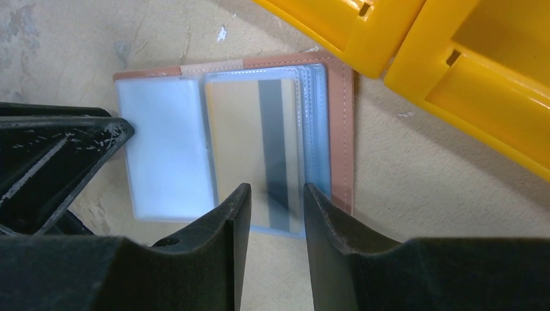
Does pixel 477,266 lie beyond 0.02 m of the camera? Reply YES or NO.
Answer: YES
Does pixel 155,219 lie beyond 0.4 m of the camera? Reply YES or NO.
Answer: NO
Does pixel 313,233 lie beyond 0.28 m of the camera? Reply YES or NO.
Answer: NO
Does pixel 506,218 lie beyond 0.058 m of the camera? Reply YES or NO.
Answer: YES
